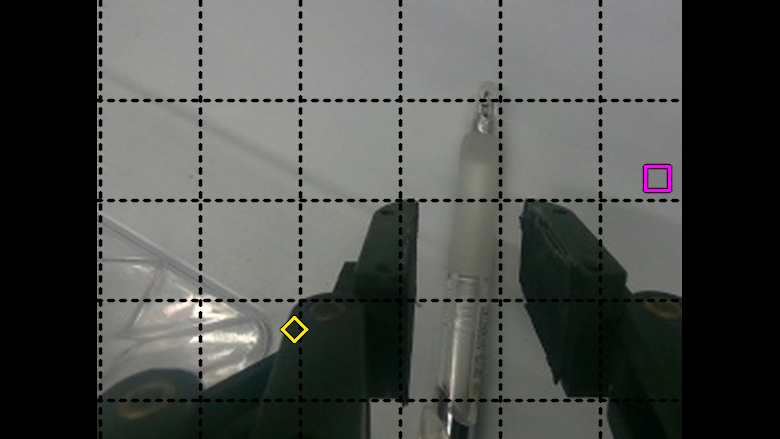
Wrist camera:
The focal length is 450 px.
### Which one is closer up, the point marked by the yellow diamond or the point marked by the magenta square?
The point marked by the yellow diamond

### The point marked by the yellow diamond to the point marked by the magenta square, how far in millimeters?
About 100 millimetres

